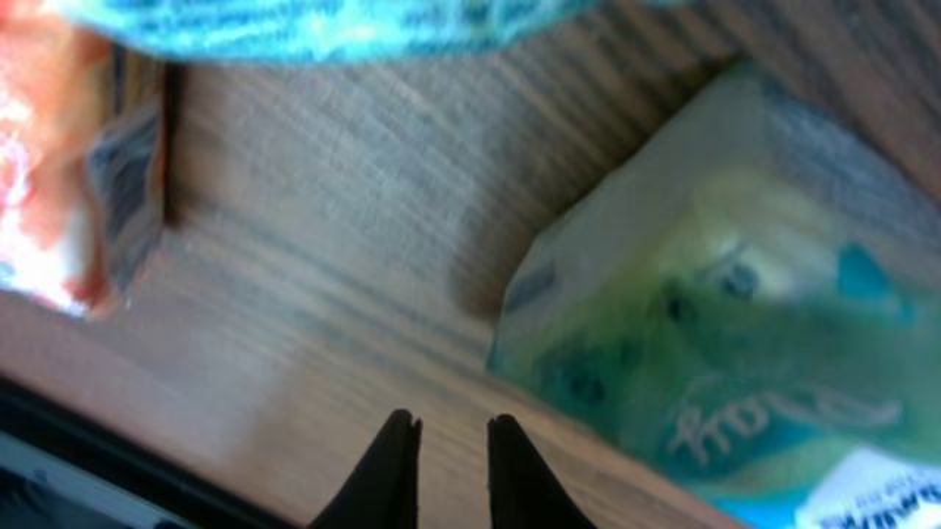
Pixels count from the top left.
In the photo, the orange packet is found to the left of the gripper.
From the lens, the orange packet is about 2.7 inches away.
